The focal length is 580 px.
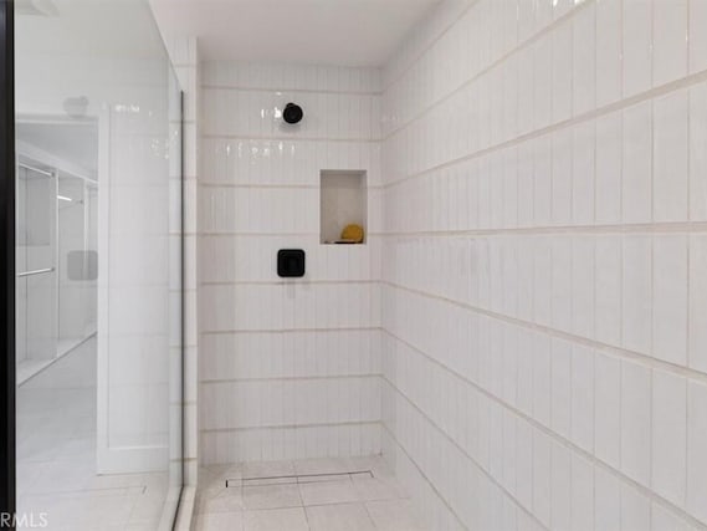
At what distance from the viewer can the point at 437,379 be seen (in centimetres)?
260

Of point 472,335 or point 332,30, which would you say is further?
point 332,30

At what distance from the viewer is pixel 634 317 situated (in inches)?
50.2

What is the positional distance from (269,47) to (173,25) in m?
0.54

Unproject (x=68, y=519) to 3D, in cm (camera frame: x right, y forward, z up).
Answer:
(-52, 105, -46)

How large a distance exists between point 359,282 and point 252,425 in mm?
1093

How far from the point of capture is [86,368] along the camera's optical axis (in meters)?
1.26

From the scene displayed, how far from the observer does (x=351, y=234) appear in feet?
11.8

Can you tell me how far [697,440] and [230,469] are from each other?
2842mm

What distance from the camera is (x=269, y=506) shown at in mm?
2941

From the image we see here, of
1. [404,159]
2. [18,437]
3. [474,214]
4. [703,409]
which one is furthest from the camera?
[404,159]

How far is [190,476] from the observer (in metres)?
3.09

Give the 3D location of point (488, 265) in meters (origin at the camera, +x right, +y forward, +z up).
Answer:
(0.48, 2.06, 0.00)

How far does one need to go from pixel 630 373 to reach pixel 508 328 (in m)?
0.62

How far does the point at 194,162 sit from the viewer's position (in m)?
3.10

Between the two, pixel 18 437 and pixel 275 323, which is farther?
pixel 275 323

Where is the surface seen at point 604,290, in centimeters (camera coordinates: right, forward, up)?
(59, 138, -6)

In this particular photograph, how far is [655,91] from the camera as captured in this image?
1203 millimetres

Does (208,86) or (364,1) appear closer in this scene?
(364,1)

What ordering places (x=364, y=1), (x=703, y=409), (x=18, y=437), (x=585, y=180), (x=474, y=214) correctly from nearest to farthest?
(x=18, y=437) < (x=703, y=409) < (x=585, y=180) < (x=474, y=214) < (x=364, y=1)

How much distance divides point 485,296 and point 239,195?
73.5 inches

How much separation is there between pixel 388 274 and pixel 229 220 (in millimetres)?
1004

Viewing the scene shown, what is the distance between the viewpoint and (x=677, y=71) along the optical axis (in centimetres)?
114
